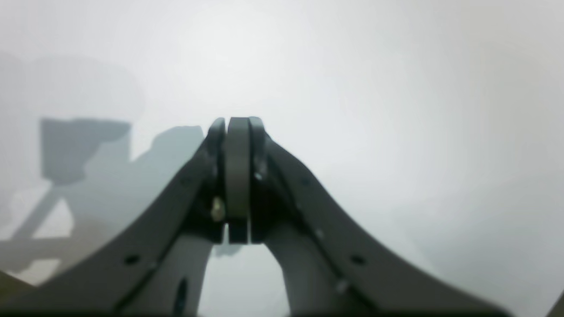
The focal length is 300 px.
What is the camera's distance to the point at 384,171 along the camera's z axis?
0.227 metres

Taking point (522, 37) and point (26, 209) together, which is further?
point (522, 37)

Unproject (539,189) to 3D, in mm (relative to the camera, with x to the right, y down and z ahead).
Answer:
(248, 30, 300)

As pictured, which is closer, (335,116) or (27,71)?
(27,71)

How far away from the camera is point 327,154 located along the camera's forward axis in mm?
206

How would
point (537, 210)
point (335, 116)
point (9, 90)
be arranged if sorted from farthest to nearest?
point (537, 210) > point (335, 116) > point (9, 90)

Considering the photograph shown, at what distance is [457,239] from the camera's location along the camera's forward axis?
282 millimetres

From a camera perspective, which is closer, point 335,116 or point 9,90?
point 9,90

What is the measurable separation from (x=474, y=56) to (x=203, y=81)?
200 mm

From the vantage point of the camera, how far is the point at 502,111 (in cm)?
25.2

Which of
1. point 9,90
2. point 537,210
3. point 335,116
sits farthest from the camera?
point 537,210

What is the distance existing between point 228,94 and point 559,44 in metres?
0.283

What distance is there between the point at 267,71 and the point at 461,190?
0.198 metres

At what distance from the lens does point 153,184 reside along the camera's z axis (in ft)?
0.577

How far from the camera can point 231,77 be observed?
17.4cm

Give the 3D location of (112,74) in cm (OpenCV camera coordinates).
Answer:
(-9.2, -4.6, 15.4)

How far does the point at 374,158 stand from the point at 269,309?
14.1 centimetres

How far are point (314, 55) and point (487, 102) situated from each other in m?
0.154

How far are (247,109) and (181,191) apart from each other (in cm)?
11.2

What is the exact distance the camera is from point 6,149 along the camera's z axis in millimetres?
148

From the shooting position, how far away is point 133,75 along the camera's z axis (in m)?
0.157

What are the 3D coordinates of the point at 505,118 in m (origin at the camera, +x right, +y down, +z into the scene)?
(0.185, -0.033, 0.256)

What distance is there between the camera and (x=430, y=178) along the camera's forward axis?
24.6 cm
